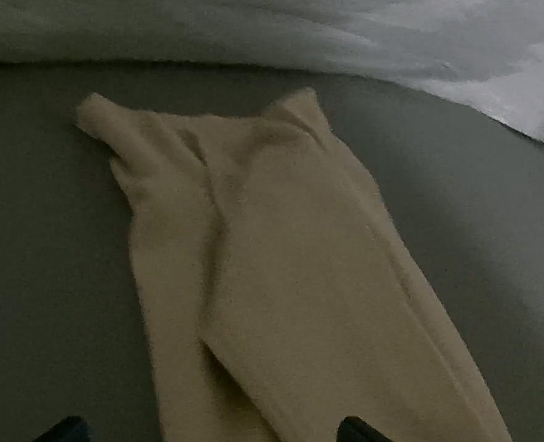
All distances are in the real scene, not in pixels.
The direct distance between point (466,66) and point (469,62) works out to 0.8 cm.
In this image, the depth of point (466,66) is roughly 50.8 cm.
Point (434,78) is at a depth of 52.7 cm.
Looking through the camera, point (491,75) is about 52.2 cm away.
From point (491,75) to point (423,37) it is 13.3 cm.
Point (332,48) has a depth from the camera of 44.9 cm.
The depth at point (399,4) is 41.0 cm.
